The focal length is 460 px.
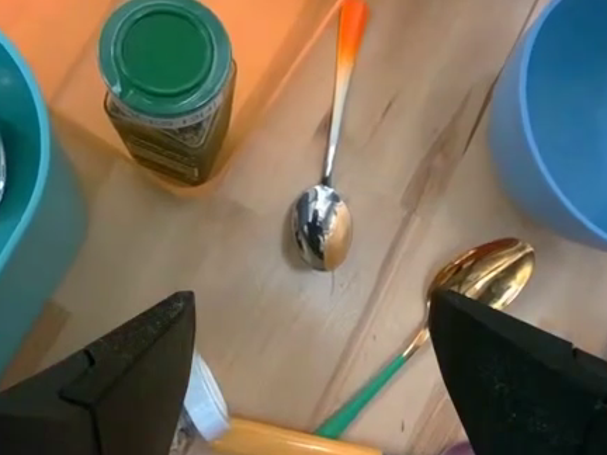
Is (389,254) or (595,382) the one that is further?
(389,254)

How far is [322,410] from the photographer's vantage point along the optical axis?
0.826ft

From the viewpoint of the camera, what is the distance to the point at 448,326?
0.323 feet

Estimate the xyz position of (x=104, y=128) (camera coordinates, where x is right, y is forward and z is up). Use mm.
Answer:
(-110, 245, 55)

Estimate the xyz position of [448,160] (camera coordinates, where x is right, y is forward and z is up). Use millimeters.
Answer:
(88, 284, 41)

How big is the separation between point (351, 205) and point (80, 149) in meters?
0.155

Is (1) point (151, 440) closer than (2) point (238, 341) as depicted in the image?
Yes

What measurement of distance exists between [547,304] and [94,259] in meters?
0.266

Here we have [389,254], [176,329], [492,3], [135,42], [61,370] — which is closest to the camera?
[61,370]

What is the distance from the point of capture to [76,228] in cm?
20.9

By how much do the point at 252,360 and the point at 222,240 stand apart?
6.7 centimetres

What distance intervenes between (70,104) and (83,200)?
0.058 meters

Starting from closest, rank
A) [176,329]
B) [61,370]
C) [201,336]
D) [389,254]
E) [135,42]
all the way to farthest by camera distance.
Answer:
[61,370] → [176,329] → [135,42] → [201,336] → [389,254]

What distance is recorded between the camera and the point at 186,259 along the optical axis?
9.68 inches

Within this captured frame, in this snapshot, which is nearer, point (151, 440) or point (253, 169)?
point (151, 440)

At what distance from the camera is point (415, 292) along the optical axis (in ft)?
0.886

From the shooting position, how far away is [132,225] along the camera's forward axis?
0.242 m

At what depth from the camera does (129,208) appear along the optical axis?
0.796 ft

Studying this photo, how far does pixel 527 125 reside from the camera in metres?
0.214

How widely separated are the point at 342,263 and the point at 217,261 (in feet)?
0.233

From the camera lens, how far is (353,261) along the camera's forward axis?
0.869 feet

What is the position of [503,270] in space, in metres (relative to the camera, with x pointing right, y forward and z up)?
(0.107, 0.252, -0.023)

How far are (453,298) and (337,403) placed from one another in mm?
173
